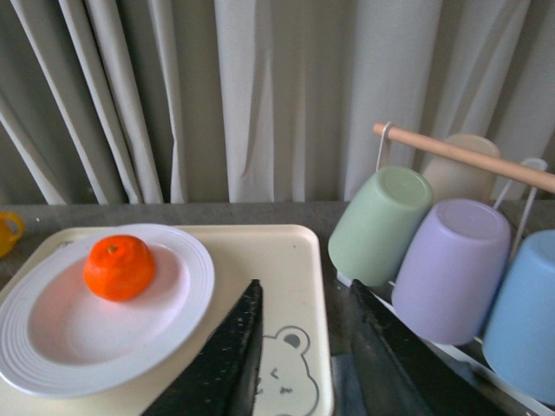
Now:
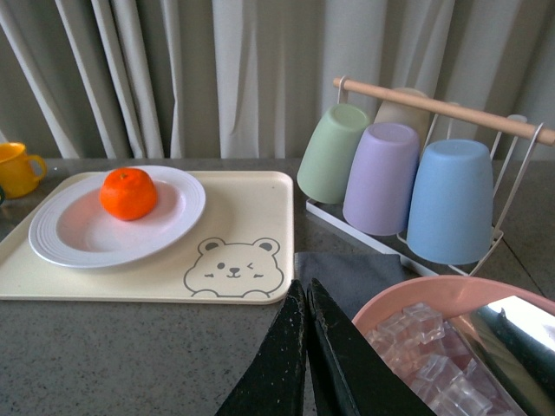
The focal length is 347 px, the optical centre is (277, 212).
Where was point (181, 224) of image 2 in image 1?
[185, 314]
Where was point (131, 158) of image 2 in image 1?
[125, 203]
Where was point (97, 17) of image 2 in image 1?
[76, 50]
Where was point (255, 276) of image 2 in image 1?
[282, 390]
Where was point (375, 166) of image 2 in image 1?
[448, 267]
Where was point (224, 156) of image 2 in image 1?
[233, 200]
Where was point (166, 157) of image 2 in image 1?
[166, 202]
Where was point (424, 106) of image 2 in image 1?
[505, 172]
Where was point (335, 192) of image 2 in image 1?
[381, 274]
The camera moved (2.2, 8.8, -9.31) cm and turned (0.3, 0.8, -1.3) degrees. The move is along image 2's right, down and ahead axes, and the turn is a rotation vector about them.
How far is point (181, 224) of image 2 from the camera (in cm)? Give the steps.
Match in image 1: (185, 314)
Lens distortion: small
With the camera's turn undone = (185, 314) rotated by (-0.3, -0.8, 1.3) degrees = (177, 314)
Shift in y = 314 − 224 = 90 px
Pixels from centre = 314 − 212 = 102 px
Depth = (focal length × move down − pixels from centre × move ahead) / shift = (347 × 8.8 − 102 × (-9.31)) / 90 = (3053.6 − (-949.62)) / 90 = 4003.22 / 90 = 44.5 cm
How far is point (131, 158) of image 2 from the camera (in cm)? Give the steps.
Match in image 1: (125, 203)
Lens distortion: small
With the camera's turn undone = (125, 203) rotated by (-0.3, -0.8, 1.3) degrees = (119, 201)
Shift in y = 201 − 158 = 43 px
Pixels from centre = 201 − 212 = -11 px
Depth = (focal length × move down − pixels from centre × move ahead) / shift = (347 × 8.8 − (-11) × (-9.31)) / 43 = (3053.6 − 102.41) / 43 = 2951.19 / 43 = 68.6 cm
